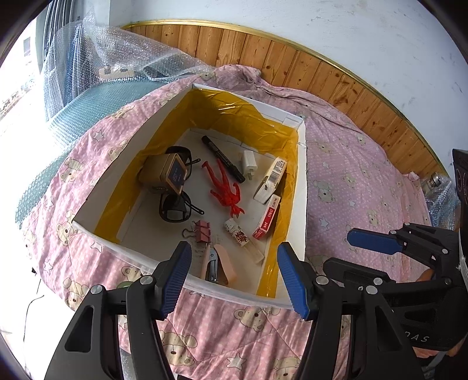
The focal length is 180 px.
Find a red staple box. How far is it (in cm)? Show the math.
Pixel: (267, 217)
Edge pixels: (257, 239), (278, 196)
Size in the image = √((278 - 257)² + (239 - 196)²) = 48 px
Actual size ≈ 7.7 cm
Depth = focal length · actual size / size in the image = 180 · 7.7 / 48 = 28.9 cm
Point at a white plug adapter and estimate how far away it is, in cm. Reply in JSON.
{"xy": [250, 164], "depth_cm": 32.6}
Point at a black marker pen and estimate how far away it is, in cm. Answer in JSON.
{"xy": [223, 159], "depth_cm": 33.8}
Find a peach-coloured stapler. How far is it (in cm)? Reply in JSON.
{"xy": [218, 264], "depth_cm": 23.4}
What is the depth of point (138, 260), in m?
0.129
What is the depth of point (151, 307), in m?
0.060
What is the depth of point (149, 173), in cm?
23.0
